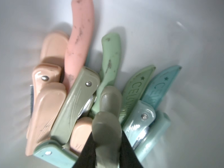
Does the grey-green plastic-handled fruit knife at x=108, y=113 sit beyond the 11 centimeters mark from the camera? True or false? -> False
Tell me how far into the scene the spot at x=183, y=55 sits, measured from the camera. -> 8.9 centimeters
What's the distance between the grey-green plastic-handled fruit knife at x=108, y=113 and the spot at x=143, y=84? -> 4.2 centimeters
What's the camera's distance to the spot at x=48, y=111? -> 9.1 centimeters
